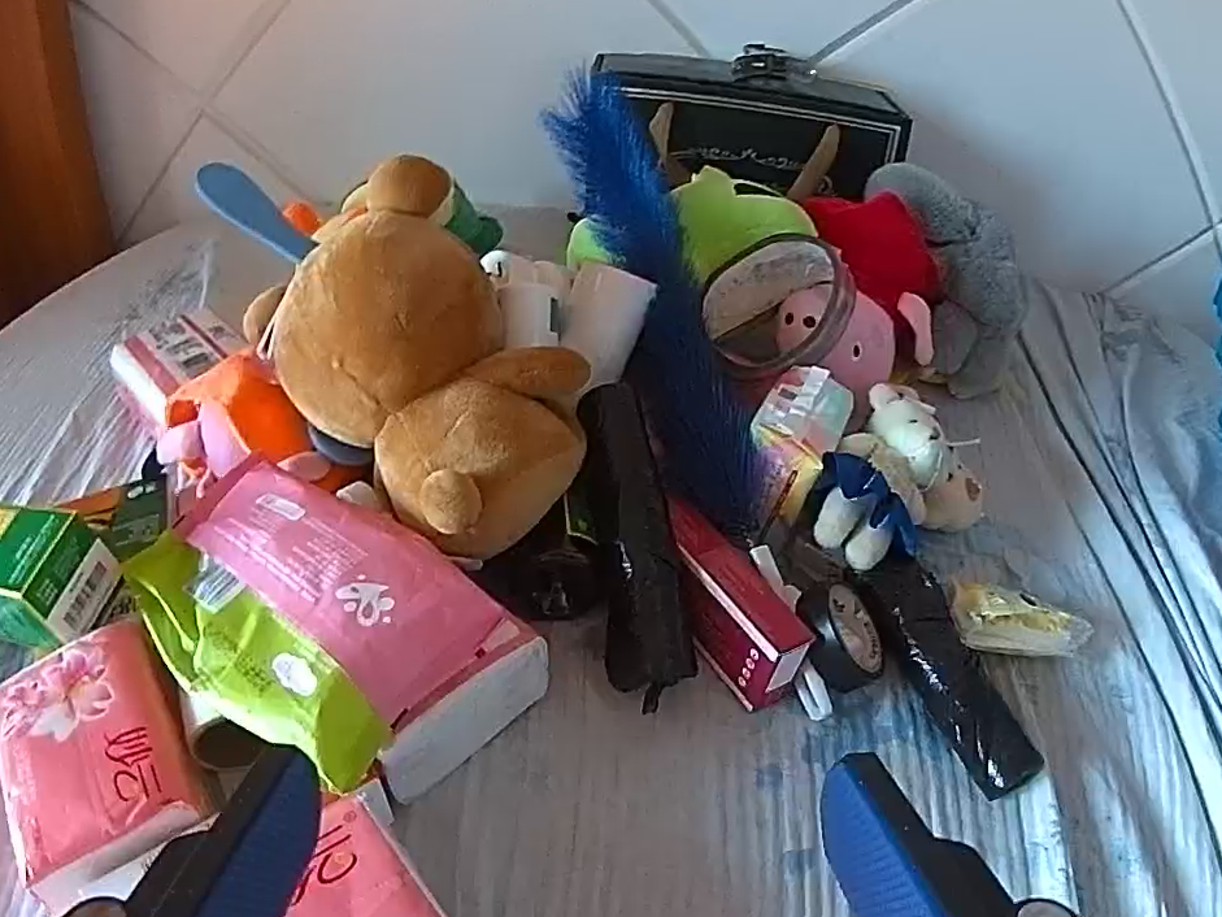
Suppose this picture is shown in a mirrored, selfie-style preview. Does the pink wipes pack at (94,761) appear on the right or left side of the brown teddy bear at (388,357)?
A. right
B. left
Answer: A
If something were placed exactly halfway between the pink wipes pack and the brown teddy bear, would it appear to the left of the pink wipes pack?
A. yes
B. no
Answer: B
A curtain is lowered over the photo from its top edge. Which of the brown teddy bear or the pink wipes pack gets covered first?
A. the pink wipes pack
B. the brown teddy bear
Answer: B
